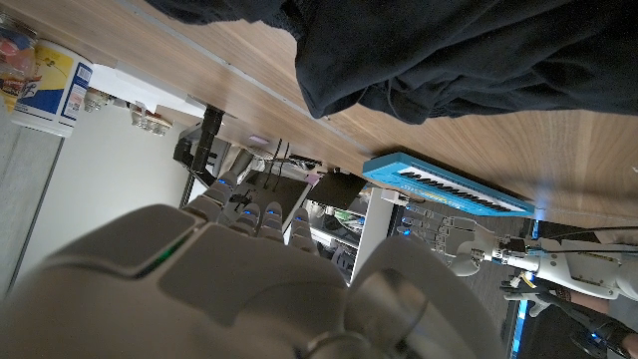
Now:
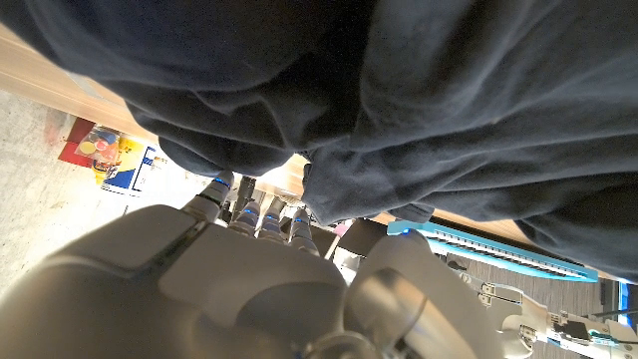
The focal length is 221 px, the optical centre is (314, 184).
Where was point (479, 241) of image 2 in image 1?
[448, 175]
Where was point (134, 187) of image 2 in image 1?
[64, 114]
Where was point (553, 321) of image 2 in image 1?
[499, 242]
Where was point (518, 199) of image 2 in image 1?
[563, 23]
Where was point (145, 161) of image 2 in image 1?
[76, 81]
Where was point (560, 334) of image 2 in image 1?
[503, 251]
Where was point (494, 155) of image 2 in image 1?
out of view
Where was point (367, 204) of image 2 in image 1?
[380, 61]
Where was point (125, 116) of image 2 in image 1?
out of view
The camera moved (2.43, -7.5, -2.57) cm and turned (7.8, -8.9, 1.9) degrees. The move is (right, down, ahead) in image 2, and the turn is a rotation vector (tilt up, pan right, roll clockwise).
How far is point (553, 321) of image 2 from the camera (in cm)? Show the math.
Same point in image 1: (499, 242)
Lens distortion: small, but non-square pixels can throw off triangulation
Estimated depth ≈ 41.9 cm
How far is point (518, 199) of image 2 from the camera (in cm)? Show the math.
Same point in image 1: (563, 23)
Lens distortion: small, but non-square pixels can throw off triangulation
Estimated depth ≈ 12.9 cm
